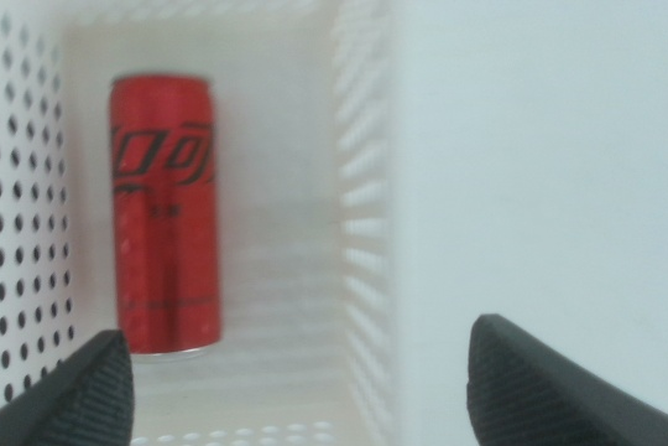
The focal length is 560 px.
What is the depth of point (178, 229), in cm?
26.2
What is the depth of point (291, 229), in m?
0.313
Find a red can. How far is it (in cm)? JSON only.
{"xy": [165, 211], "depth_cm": 26.1}
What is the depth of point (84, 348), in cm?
10.6
